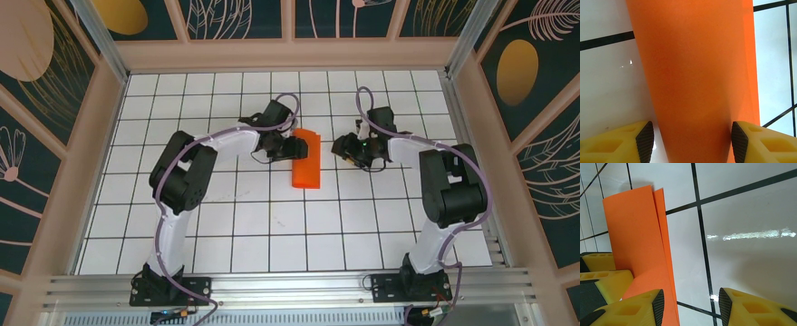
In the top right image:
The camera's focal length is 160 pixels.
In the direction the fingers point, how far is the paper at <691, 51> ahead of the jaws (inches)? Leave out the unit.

0.3

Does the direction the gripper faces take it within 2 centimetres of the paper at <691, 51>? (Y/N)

N

